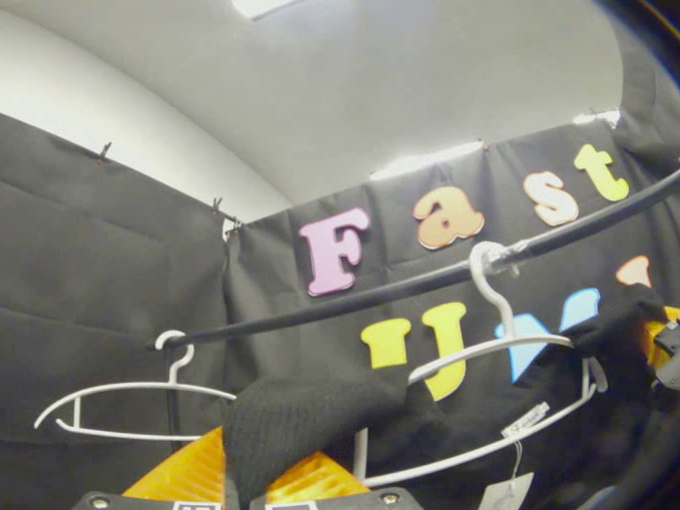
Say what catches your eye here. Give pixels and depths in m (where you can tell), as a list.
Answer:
- paper tag (500, 505)
- black knit garment (304, 416): 0.108 m
- empty white hanger (133, 396)

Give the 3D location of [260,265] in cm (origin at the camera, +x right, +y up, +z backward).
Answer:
(-31.6, -4.6, -125.7)

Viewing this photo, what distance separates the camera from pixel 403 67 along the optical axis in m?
1.996

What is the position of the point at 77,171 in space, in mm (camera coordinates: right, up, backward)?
(-866, 343, -786)

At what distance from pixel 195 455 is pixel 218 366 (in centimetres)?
104.5

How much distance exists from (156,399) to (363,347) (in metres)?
0.638

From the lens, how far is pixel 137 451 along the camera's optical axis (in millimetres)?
580

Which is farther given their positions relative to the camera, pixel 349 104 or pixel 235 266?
pixel 349 104

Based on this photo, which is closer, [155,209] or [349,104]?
[155,209]

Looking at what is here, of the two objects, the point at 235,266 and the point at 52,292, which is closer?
the point at 52,292

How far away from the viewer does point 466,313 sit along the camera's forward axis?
2.856 ft

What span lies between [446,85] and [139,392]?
2784 millimetres

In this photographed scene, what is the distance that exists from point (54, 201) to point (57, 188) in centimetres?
6.2

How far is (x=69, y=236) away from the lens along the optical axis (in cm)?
68.1

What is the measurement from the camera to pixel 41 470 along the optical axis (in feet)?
1.032

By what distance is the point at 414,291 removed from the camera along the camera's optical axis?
11.56 inches

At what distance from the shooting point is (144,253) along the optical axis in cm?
94.2

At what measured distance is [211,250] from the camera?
1308 mm
